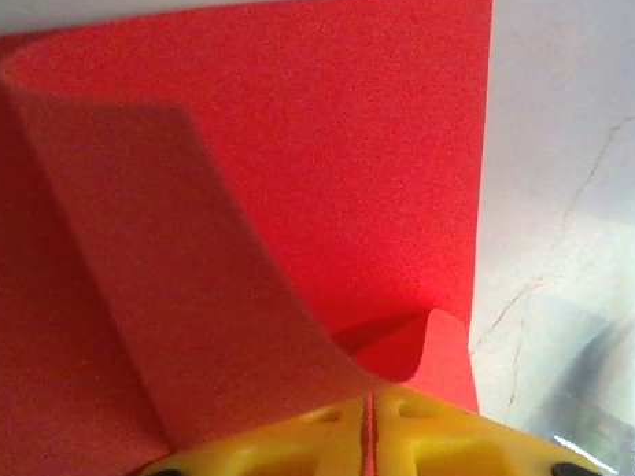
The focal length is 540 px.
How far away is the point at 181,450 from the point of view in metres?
0.07

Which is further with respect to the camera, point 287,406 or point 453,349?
point 453,349

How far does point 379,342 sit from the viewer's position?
0.09m

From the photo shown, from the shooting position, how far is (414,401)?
82 millimetres

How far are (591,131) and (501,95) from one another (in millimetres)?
47

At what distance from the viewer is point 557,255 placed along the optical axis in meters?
0.14

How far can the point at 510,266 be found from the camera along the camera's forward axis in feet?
0.39

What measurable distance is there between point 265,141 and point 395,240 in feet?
0.10

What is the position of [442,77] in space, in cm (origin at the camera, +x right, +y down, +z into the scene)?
(1.9, -2.4, 7.8)

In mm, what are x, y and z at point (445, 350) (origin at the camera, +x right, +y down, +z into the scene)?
(24, 21, 99)

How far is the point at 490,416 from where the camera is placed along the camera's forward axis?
0.14 meters

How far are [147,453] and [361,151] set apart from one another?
46mm

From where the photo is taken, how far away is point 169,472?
67mm

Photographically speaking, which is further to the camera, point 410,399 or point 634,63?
point 634,63

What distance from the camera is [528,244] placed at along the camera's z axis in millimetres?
122

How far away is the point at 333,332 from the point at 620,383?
203 mm

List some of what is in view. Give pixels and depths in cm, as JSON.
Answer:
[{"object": "white table", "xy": [604, 88], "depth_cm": 12.4}]

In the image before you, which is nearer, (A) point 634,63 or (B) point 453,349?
(B) point 453,349
